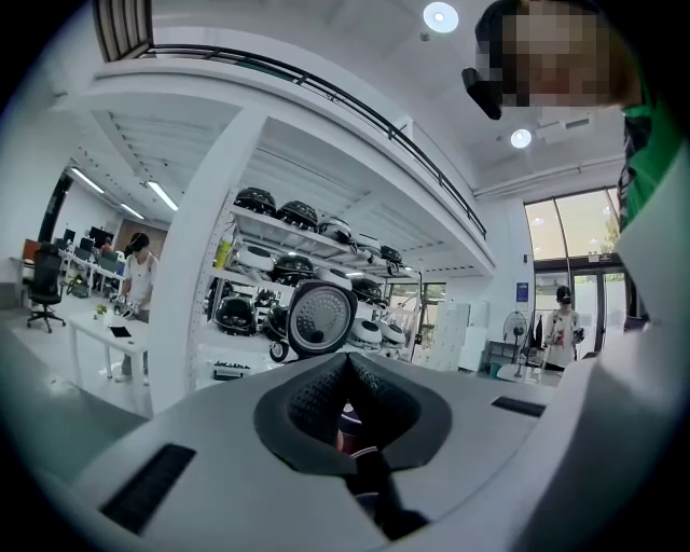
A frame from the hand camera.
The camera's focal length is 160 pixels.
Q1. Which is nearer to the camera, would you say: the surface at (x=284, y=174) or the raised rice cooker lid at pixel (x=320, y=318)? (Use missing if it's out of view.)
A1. I'd say the raised rice cooker lid at pixel (x=320, y=318).

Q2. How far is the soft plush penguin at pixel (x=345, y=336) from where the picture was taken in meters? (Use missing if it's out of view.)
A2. missing

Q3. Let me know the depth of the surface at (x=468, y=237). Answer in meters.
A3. Close to 2.50 meters.

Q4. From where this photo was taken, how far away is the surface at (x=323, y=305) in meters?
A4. I'd estimate 0.57 meters.

